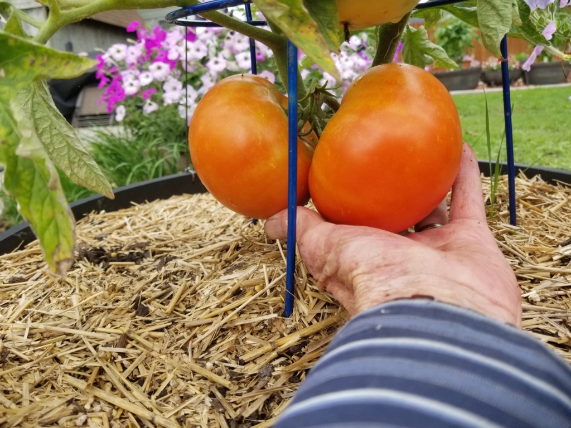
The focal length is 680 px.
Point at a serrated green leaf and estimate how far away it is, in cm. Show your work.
Location: (62, 140)
Edge pixels: (25, 88), (111, 198)
Size in pixels = sqrt((111 - 25)^2 + (198 - 88)^2) = 140 px
Actual size ≈ 8.7 cm
Depth = focal length * actual size / size in pixels = 680 * 8.7 / 140 = 42.3 cm
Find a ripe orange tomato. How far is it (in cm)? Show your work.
Location: (387, 150)
Edge pixels: (346, 223), (431, 74)
Size in pixels = sqrt((431 - 346)^2 + (223 - 74)^2) = 172 px
Actual size ≈ 9.6 cm
Depth = focal length * actual size / size in pixels = 680 * 9.6 / 172 = 38.0 cm
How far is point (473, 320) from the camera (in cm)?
30.7
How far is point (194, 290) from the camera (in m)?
0.472
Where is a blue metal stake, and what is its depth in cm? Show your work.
Location: (290, 179)
Edge pixels: (288, 316), (290, 42)
Size in pixels = sqrt((290 - 288)^2 + (316 - 42)^2) = 274 px
Actual size ≈ 15.4 cm
Depth = focal length * actual size / size in pixels = 680 * 15.4 / 274 = 38.2 cm
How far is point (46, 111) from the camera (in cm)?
41.6
